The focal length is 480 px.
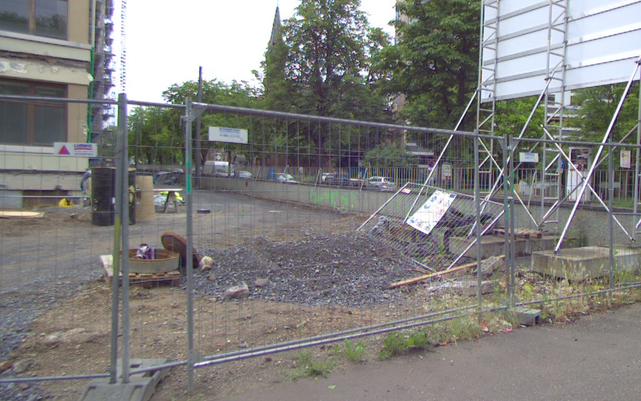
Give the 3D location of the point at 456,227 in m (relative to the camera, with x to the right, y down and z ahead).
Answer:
(2.82, 0.54, 9.65)

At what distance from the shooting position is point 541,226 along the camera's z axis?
34.5 ft

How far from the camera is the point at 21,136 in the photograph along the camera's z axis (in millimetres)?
20548

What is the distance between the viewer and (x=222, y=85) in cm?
5875

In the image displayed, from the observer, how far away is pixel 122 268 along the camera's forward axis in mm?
6129

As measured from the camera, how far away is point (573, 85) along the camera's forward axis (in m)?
9.72

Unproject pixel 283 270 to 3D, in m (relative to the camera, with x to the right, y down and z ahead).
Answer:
(-0.48, 0.92, 6.72)

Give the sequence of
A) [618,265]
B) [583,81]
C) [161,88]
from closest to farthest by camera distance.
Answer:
[618,265]
[583,81]
[161,88]

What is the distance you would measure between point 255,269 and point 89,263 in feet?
10.2

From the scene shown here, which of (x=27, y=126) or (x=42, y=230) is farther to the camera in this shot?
(x=27, y=126)

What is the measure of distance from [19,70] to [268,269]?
18.6m

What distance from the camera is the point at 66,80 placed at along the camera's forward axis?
2087 cm

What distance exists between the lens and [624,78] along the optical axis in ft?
28.1

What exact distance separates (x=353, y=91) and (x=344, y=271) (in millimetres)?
20636

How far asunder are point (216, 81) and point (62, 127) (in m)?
37.5

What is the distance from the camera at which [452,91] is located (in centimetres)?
1972

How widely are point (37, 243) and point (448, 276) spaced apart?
790 centimetres

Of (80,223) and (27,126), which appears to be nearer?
(80,223)

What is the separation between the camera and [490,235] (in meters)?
9.23

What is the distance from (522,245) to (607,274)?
3276mm

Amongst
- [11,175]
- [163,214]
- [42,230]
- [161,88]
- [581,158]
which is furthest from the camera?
[161,88]

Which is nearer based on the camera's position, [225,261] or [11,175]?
[225,261]

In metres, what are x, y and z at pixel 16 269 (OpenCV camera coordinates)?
(-4.40, 0.97, 7.56)
